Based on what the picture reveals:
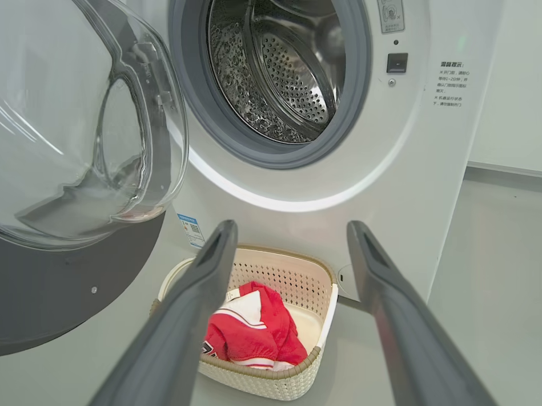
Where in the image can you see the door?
[1,295]

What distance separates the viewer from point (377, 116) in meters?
0.351

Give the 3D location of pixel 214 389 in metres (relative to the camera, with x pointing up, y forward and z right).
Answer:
(-0.318, 0.477, -0.096)

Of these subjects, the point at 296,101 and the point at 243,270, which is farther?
the point at 296,101

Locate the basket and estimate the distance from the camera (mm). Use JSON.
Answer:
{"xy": [259, 374], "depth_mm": 360}

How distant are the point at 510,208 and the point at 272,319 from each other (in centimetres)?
74.8

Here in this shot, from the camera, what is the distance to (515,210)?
0.754 meters

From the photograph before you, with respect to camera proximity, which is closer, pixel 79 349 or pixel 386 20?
pixel 386 20

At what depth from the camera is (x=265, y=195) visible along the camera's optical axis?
20.80 inches

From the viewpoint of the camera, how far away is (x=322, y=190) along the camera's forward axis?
456 mm

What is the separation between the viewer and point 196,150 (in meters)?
0.554

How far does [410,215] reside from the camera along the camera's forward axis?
38.5 cm

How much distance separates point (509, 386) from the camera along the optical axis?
0.418m

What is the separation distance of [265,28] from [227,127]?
36.8 centimetres

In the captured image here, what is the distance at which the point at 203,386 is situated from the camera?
48.2 centimetres

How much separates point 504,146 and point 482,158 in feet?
0.209

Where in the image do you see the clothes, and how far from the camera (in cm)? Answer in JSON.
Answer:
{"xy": [252, 335], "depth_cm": 43.0}

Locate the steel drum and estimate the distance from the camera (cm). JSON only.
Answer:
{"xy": [281, 67], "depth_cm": 74.0}

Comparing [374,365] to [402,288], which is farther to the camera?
[374,365]

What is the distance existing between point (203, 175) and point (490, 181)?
895 mm

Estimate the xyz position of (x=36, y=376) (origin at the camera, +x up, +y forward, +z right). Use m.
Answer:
(-0.339, 0.539, -0.459)
